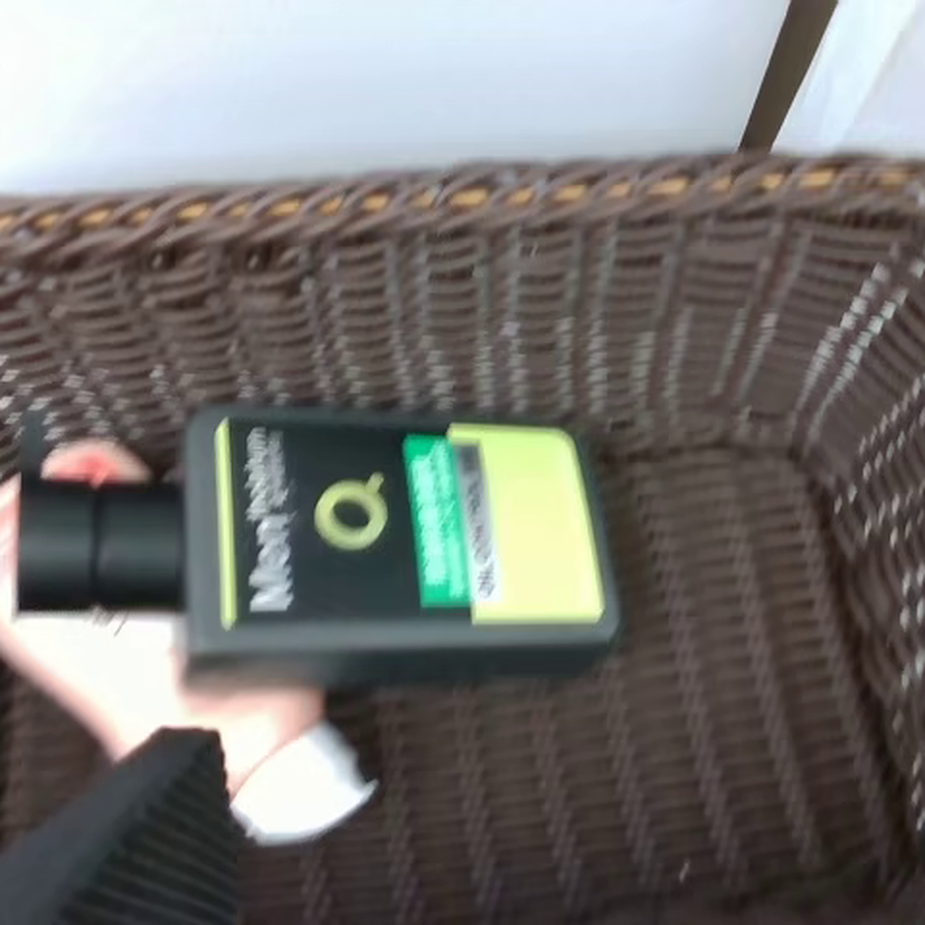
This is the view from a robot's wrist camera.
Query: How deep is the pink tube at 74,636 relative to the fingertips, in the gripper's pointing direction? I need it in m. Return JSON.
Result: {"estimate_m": 0.137}
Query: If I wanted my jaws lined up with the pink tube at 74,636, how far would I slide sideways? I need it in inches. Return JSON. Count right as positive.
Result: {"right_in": -4.5}
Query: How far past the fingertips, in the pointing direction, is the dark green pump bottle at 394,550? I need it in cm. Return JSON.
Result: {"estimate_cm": 13.8}
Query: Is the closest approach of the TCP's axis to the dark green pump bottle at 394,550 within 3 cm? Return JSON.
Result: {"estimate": false}
